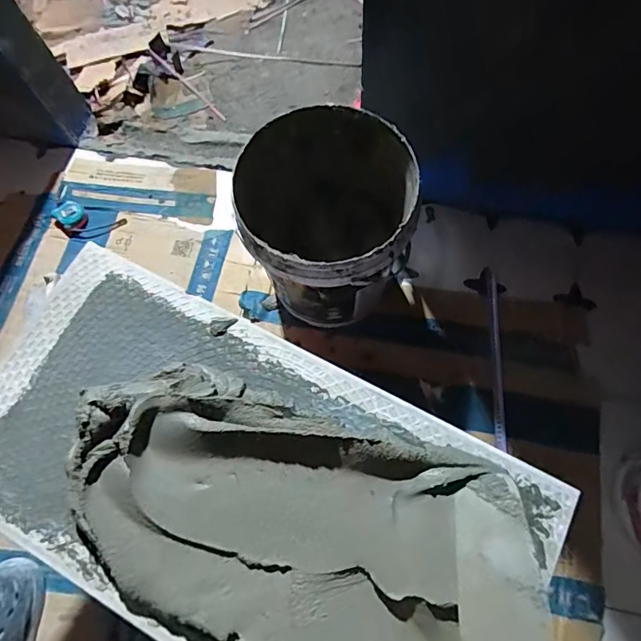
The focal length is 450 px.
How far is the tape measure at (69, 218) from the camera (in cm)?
112.0
